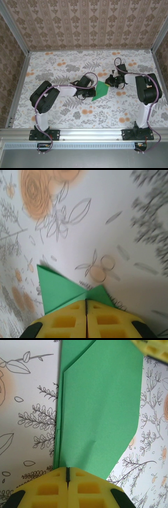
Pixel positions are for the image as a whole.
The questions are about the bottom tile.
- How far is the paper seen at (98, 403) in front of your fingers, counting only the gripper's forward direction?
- It's 1.2 inches.
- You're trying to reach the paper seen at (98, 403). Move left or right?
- Hmm, right.
